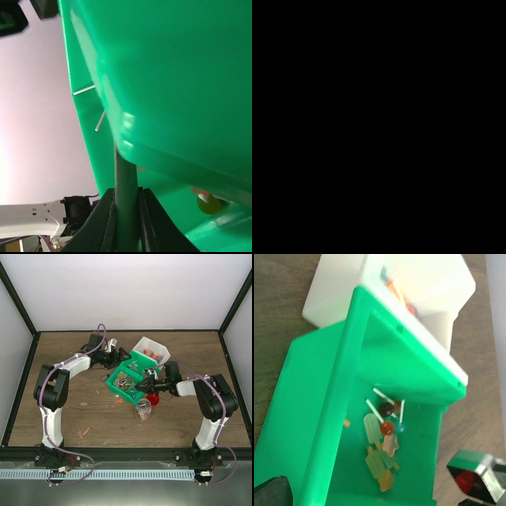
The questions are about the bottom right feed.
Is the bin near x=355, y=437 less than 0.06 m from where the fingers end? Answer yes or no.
no
